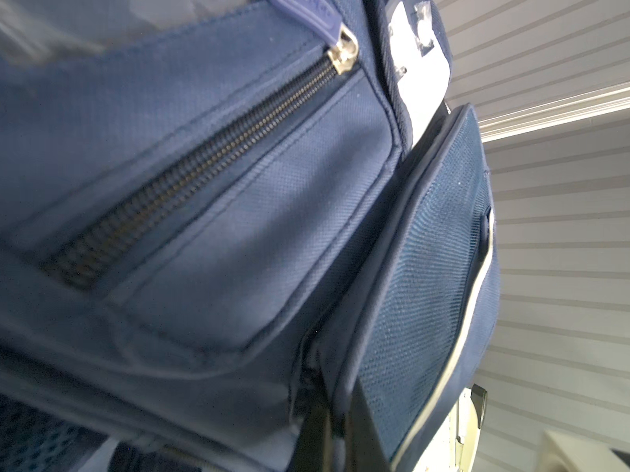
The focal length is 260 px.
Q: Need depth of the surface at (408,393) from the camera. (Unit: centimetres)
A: 12.1
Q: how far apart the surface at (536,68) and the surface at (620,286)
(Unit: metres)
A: 0.425
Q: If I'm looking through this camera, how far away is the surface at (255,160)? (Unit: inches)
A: 2.9
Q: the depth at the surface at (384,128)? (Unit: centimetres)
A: 11.3
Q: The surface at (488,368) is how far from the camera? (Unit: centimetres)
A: 59.3
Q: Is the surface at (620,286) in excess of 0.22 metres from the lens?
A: Yes
